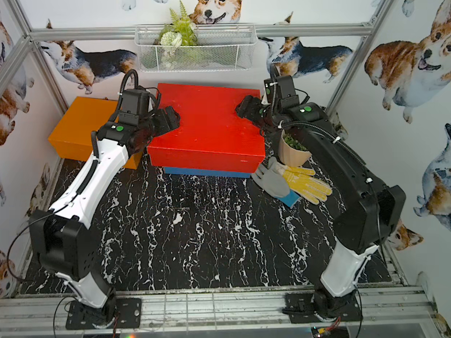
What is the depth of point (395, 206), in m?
0.47
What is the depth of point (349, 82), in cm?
109.9
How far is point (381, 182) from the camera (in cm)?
49.6
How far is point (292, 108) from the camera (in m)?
0.64
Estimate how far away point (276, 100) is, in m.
0.64
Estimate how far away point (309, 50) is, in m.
1.03
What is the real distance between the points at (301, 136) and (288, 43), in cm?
58.7
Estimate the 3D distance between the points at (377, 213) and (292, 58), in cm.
77.3
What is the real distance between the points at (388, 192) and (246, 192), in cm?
54.8
